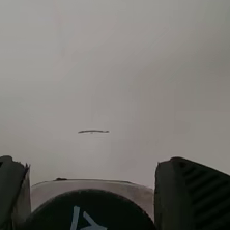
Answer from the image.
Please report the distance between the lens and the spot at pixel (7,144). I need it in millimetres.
302 millimetres.
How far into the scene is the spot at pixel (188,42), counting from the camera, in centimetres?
35.5 centimetres.
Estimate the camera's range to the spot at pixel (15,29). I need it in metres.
0.338 metres.
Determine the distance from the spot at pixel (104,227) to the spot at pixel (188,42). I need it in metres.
0.277 metres.
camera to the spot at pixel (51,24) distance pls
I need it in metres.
0.344 metres.
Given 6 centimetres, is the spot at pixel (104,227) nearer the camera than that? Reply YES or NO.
NO.
